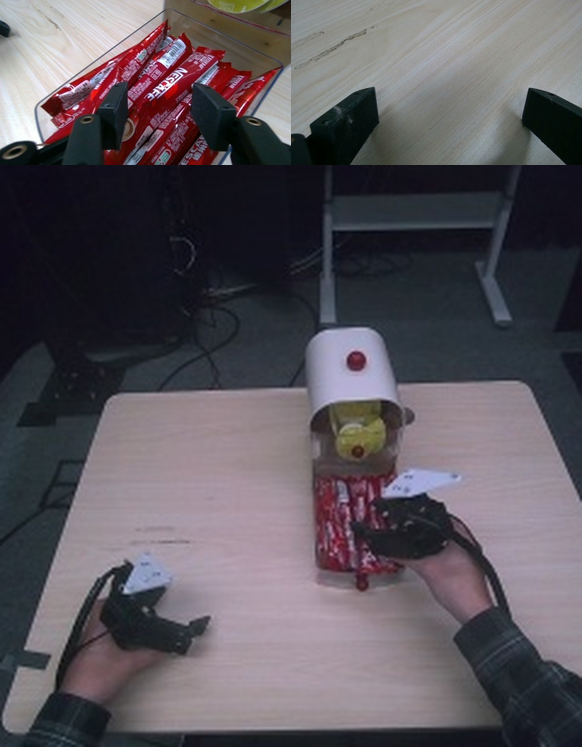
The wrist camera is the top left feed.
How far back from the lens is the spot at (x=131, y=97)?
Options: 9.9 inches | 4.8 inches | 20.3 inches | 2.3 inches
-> 4.8 inches
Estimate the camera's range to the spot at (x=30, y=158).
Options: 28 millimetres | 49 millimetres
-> 49 millimetres
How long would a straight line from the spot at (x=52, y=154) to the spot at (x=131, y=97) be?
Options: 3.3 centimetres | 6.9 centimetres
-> 6.9 centimetres
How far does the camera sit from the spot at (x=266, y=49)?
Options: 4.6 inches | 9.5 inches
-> 4.6 inches
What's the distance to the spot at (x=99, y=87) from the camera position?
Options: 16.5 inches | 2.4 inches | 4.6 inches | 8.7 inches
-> 4.6 inches
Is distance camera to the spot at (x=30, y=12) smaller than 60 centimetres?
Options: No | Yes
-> Yes
